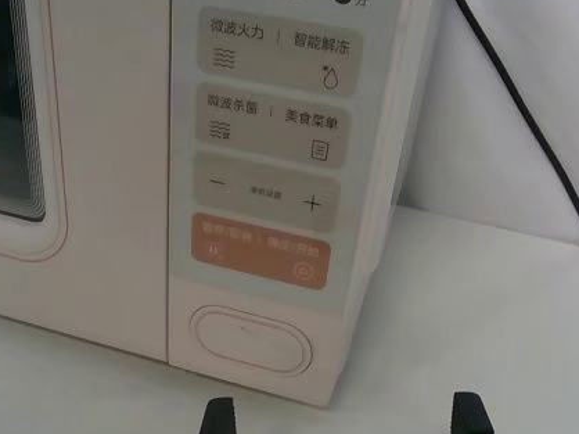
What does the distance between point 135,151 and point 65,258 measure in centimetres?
7.1

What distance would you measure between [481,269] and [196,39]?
307 mm

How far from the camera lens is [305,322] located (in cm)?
23.3

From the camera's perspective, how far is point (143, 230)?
238 millimetres

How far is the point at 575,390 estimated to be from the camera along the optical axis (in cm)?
29.6

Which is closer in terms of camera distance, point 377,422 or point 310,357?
point 310,357

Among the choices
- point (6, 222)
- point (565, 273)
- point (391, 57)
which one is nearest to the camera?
point (391, 57)

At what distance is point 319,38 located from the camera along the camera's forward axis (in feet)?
0.60

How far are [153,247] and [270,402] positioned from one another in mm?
97

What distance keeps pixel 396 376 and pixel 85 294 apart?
0.17 metres

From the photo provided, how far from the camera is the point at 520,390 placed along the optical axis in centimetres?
29.4

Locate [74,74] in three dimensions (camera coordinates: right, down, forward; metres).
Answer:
(-0.084, -0.055, 0.219)

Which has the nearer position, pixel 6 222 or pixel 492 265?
pixel 6 222

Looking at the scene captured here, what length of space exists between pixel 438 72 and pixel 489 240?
152 mm

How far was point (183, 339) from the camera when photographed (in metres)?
0.26

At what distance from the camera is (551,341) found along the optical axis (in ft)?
1.11

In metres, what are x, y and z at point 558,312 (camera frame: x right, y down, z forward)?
(0.190, 0.067, 0.371)

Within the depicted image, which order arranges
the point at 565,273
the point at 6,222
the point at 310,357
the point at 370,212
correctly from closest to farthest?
the point at 370,212, the point at 310,357, the point at 6,222, the point at 565,273

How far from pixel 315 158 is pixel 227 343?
0.327 ft

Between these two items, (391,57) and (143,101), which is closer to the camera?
(391,57)

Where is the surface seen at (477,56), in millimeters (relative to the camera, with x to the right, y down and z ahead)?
(154, -132, 443)

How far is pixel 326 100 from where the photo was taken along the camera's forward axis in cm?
19.2

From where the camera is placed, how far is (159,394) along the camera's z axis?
0.876ft
